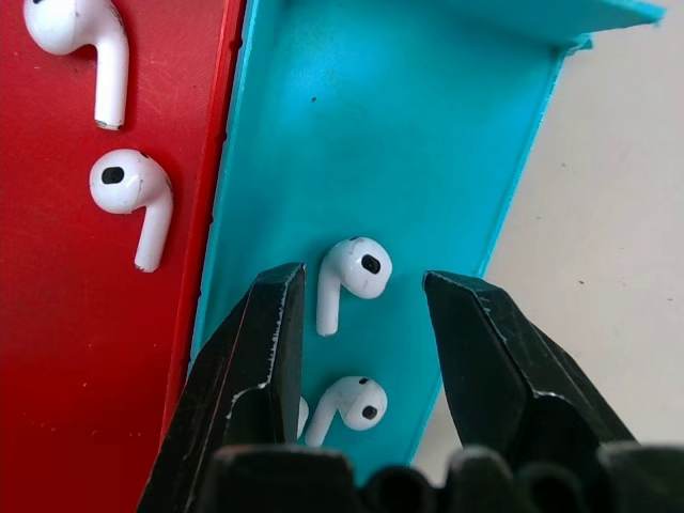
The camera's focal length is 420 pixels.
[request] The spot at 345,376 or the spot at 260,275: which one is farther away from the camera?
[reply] spot at 345,376
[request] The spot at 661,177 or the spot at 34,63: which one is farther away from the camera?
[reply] spot at 661,177
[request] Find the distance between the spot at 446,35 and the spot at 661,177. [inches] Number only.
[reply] 2.8
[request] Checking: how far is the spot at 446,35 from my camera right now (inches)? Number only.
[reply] 3.9
